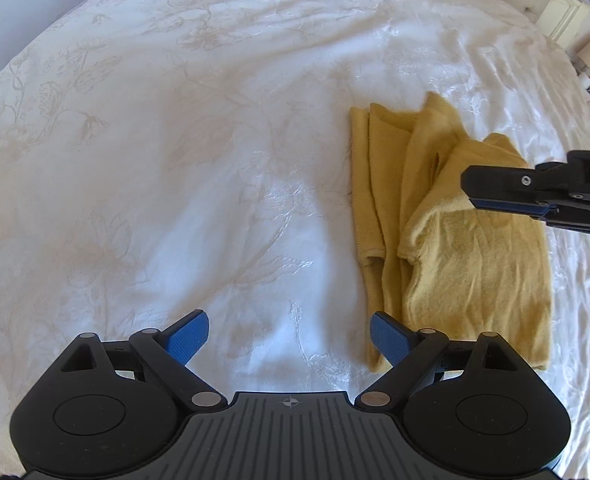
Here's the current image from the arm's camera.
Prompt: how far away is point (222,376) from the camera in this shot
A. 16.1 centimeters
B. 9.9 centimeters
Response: A. 16.1 centimeters

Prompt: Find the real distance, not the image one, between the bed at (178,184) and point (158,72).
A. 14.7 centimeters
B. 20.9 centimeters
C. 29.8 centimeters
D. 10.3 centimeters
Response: A. 14.7 centimeters

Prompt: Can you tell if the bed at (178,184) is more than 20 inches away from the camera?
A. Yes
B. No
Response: B. No

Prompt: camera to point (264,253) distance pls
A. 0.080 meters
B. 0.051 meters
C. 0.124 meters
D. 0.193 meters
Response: D. 0.193 meters

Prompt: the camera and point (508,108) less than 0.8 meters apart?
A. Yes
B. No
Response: A. Yes

